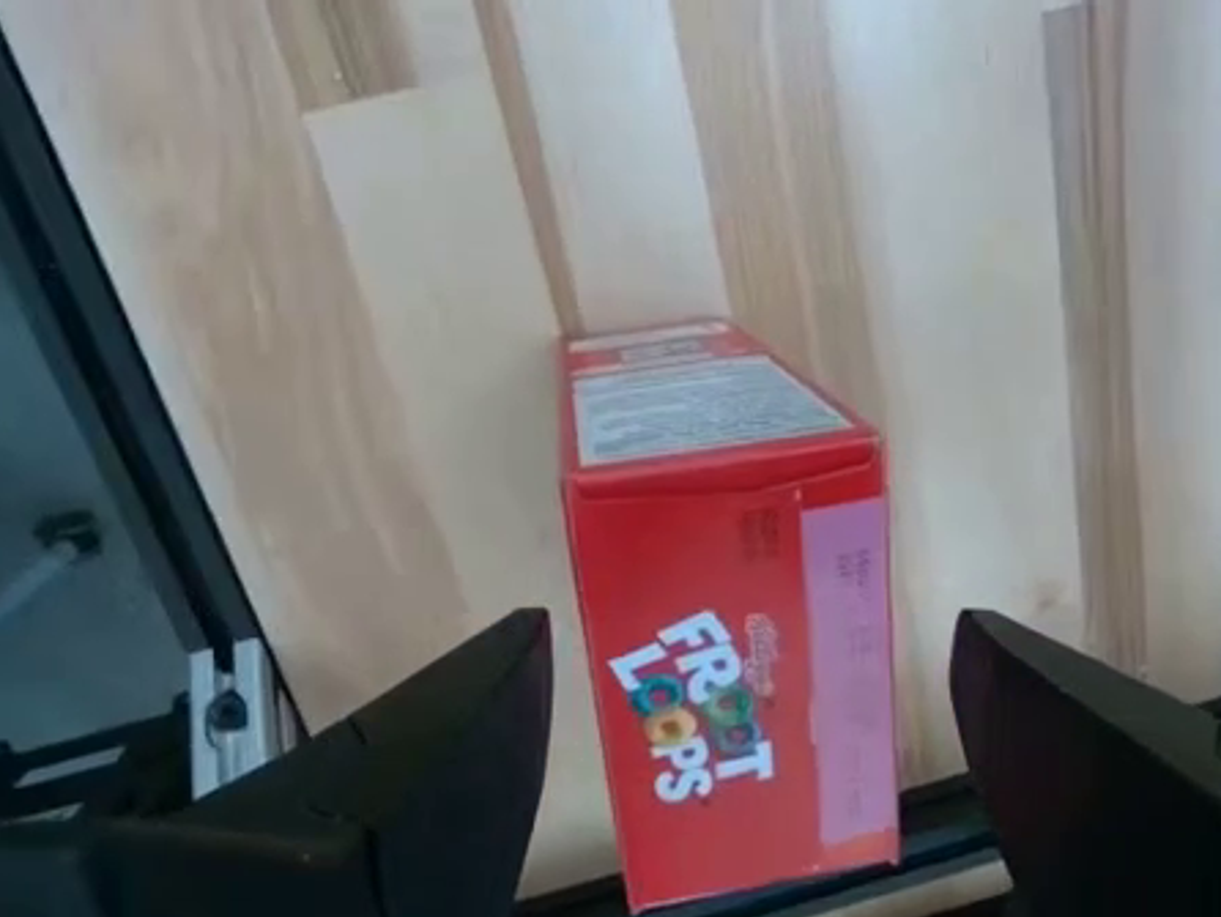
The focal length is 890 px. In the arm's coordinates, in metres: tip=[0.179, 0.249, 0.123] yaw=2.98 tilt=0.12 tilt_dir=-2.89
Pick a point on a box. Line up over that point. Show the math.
Box: pixel (724, 483)
Going straight down, the gripper lands at: (745, 615)
Offset right in the image ≈ -0.004 m
Offset up in the image ≈ 0.019 m
Image right, in the arm's axes = (cos(yaw), sin(yaw)) = (cos(2.98), sin(2.98)) = (-0.987, 0.161)
Image up, in the arm's axes = (-sin(yaw), cos(yaw)) = (-0.161, -0.987)
Move = offset right × image right + offset up × image up = -0.004 × (-0.987, 0.161) + 0.019 × (-0.161, -0.987) = (0.001, -0.019) m
New position = tip + move = (0.179, 0.249) + (0.001, -0.019) = (0.180, 0.230) m
Length of the move = √(0.001² + (-0.019)²) = 0.019 m
Lined up already (within 0.02 m)? 0.019 < 0.02, so yes
